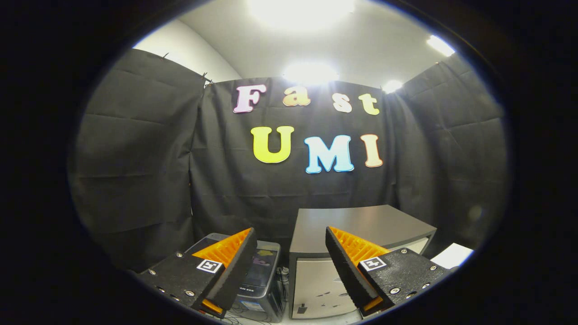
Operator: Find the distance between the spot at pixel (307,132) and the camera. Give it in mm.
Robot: 1097
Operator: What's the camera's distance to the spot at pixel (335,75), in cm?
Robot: 227.2
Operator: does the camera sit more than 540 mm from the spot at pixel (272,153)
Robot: yes
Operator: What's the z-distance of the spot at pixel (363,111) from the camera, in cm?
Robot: 109.7
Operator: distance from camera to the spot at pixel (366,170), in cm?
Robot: 103.2
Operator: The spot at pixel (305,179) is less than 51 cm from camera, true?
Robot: no
